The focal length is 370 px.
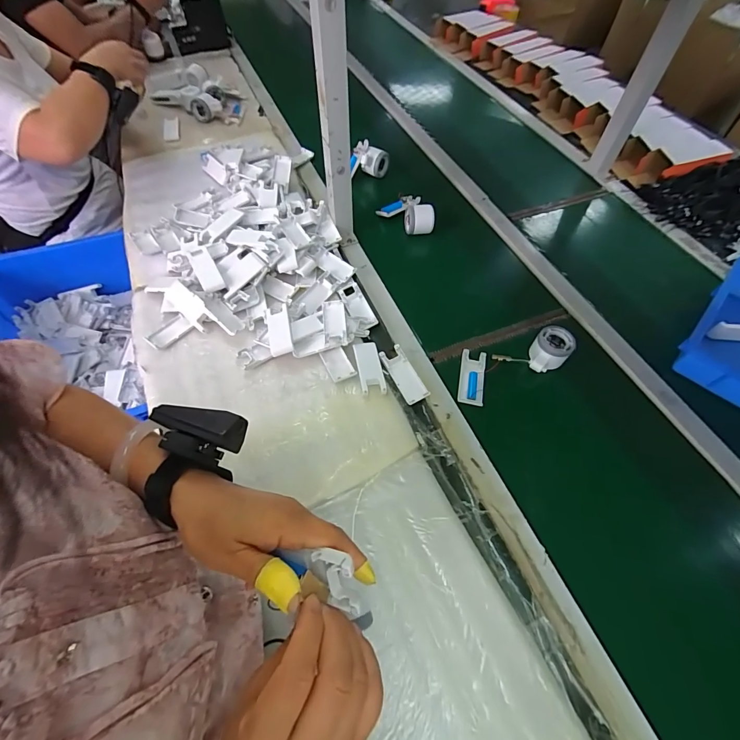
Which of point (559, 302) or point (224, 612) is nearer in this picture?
point (224, 612)

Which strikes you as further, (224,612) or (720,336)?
(720,336)

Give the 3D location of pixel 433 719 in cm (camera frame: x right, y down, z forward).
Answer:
(6.7, 36.9, 39.6)

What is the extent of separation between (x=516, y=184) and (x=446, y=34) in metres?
0.772

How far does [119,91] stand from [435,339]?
0.869m

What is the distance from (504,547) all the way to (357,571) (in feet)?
0.970

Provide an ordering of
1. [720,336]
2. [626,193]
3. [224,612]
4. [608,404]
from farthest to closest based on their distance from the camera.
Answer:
[626,193], [720,336], [608,404], [224,612]

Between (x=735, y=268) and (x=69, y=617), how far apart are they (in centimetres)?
104.6

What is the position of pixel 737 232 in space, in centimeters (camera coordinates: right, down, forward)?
(80.7, -30.1, 82.3)

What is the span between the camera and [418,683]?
1.350 feet

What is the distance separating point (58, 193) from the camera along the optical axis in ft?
2.925

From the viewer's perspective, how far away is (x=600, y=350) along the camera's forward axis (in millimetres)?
663

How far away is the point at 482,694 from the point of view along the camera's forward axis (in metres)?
0.404

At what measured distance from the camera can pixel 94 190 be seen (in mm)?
899

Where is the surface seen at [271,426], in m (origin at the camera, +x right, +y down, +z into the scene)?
(-0.149, 0.085, 0.566)

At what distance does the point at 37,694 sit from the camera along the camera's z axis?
0.593 feet

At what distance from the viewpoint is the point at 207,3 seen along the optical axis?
120.3 centimetres

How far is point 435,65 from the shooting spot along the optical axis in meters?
1.428

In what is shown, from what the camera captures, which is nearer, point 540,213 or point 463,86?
point 540,213

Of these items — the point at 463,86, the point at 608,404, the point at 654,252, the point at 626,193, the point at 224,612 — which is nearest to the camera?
the point at 224,612

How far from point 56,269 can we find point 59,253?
0.124 feet

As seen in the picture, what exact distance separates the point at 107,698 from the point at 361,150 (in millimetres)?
987

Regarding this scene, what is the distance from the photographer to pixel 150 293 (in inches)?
27.56
